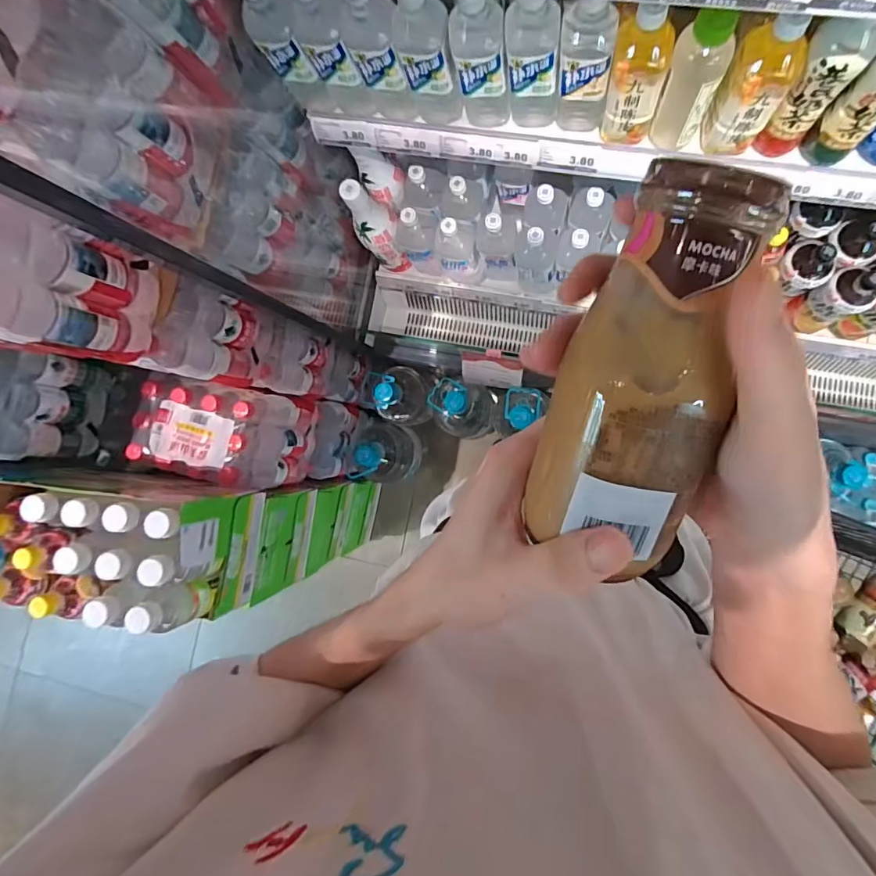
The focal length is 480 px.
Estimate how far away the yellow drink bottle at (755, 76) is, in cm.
57.4
